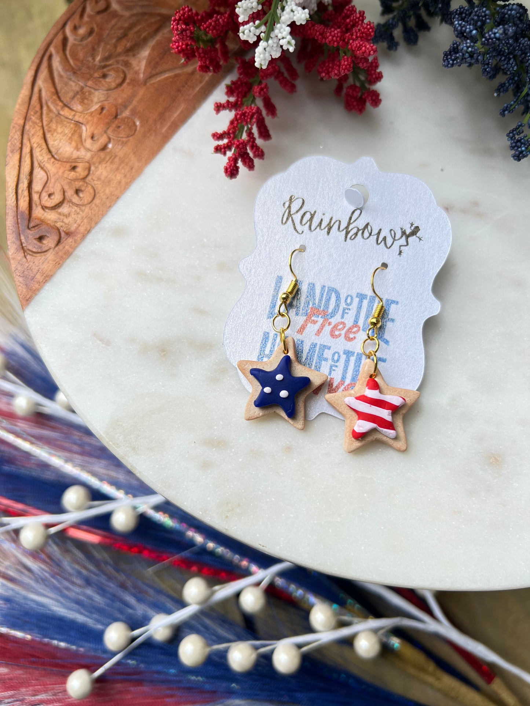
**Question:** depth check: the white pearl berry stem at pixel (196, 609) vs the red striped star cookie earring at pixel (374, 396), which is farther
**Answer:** The white pearl berry stem.

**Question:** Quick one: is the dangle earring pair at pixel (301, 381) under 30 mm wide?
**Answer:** No.

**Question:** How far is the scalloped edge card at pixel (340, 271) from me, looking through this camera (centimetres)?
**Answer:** 28.4 cm.

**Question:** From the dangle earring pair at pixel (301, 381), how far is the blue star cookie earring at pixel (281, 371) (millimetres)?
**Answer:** 7 mm.

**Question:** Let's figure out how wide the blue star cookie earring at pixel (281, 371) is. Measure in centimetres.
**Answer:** 2.9 cm.

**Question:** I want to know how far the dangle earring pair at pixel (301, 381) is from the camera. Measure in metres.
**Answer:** 0.265 m.

